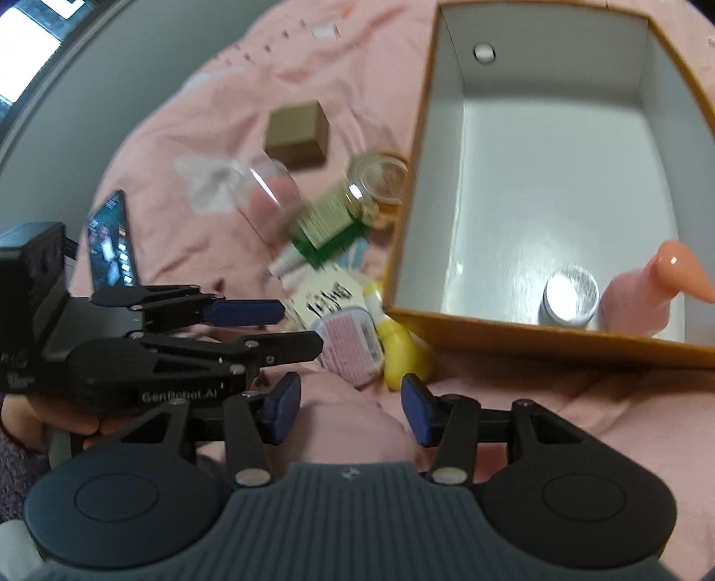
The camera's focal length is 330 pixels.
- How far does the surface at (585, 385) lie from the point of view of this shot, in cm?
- 18.0 cm.
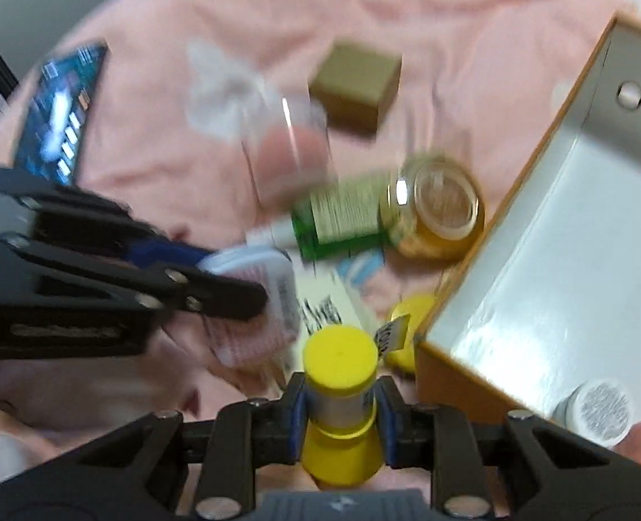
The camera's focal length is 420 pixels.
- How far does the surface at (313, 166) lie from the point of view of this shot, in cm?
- 29.3 cm.
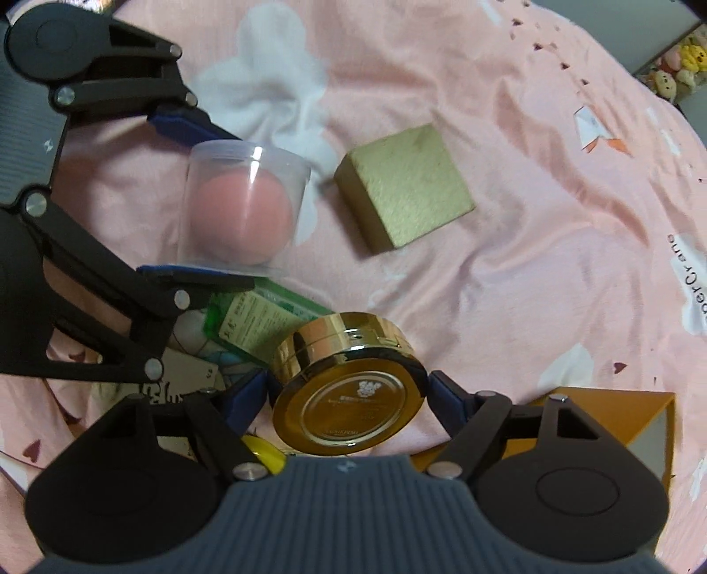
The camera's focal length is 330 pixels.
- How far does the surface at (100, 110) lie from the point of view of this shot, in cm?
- 8.1 cm.
